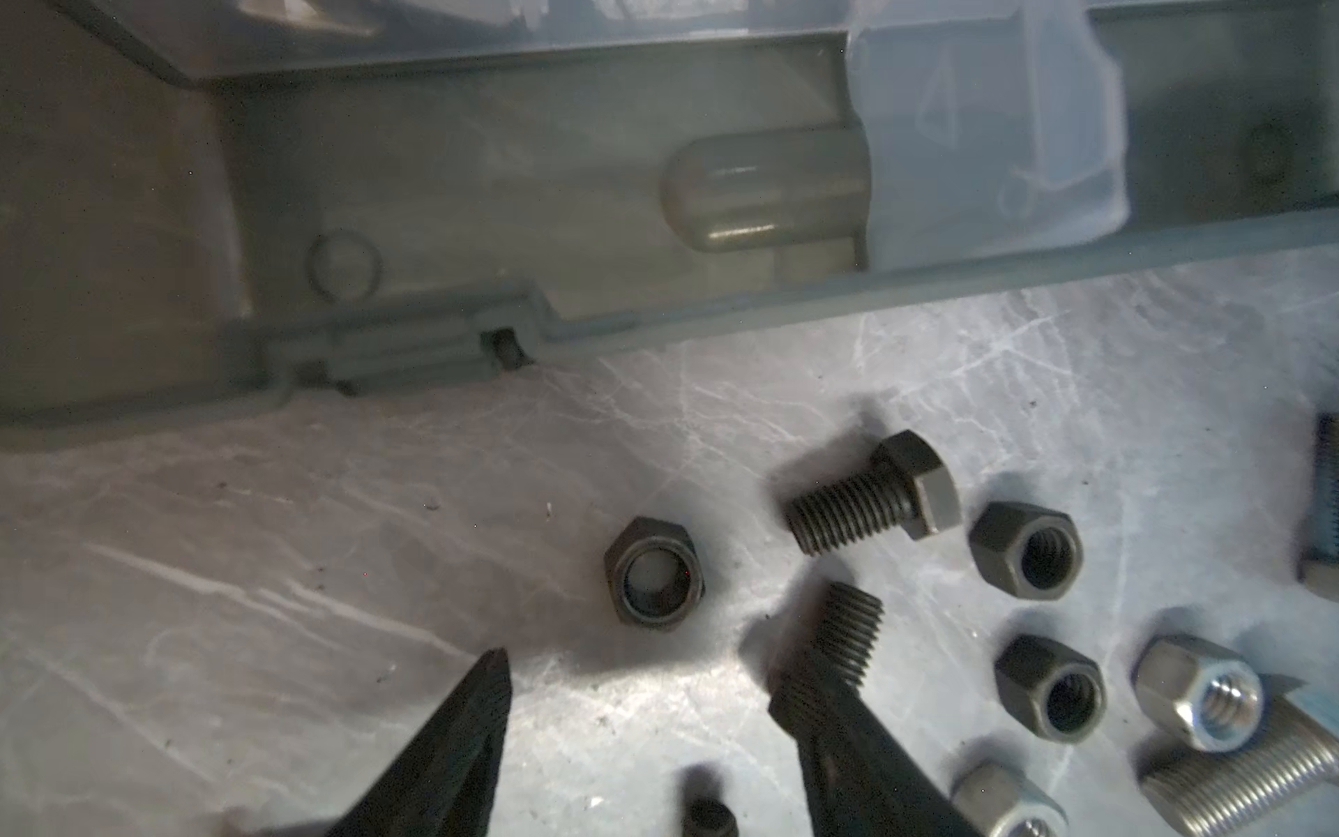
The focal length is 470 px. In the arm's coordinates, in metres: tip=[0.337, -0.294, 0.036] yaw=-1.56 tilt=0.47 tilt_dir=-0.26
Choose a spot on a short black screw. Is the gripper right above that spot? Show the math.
Short black screw: at (869, 499)
Spot straight below the gripper: (636, 630)
Gap right in the picture ≈ 0.050 m
Gap up in the picture ≈ 0.032 m
Picture right, in the arm's axes = (cos(yaw), sin(yaw)) = (cos(-1.56), sin(-1.56)) = (0.011, -1.000)
Picture up, in the arm's axes = (-sin(yaw), cos(yaw)) = (1.000, 0.011)
Move = gap right · picture right + gap up · picture up = 0.050 · (0.011, -1.000) + 0.032 · (1.000, 0.011) = (0.033, -0.050) m
Target = tip + move = (0.337, -0.294) + (0.033, -0.050) = (0.370, -0.344) m
Length of the move = √(0.033² + (-0.050)²) = 0.060 m
Lined up (within 0.02 m)? 0.060 ≥ 0.02, so no
